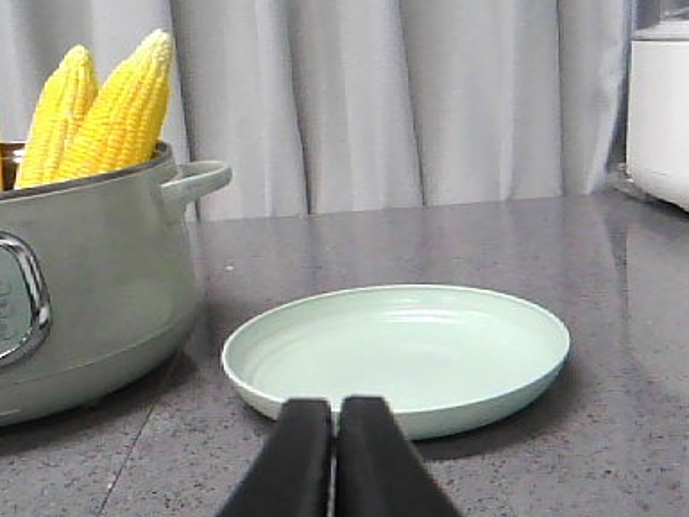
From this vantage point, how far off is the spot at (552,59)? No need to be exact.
96 cm
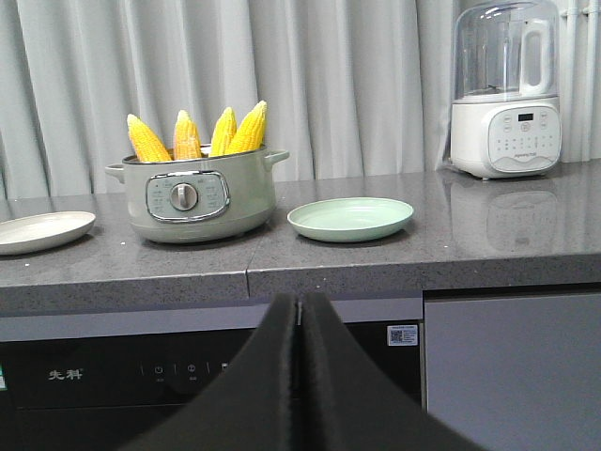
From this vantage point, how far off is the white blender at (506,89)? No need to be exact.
102 cm
